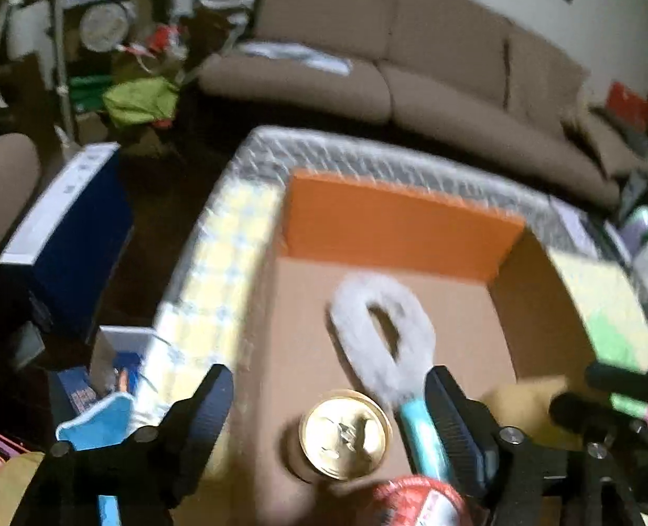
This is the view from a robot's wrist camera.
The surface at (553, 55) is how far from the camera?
42.2 inches
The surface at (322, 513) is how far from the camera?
6.4 inches
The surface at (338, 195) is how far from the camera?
10.2 inches
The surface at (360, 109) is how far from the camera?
35.1 inches
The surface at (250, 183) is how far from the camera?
15.2 inches
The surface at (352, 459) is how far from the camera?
5.5 inches
